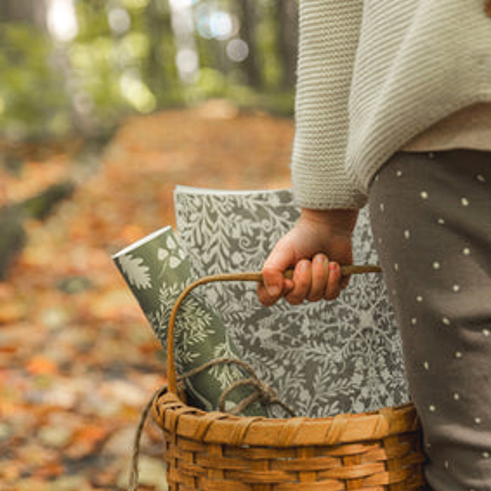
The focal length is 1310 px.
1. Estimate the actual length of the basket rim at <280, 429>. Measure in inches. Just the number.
7.3
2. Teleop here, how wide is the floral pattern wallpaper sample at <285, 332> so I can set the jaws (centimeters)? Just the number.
14.9
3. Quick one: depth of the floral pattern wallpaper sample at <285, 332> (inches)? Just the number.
43.6
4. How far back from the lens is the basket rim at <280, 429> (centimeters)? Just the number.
90.6
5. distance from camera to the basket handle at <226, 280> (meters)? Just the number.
0.998
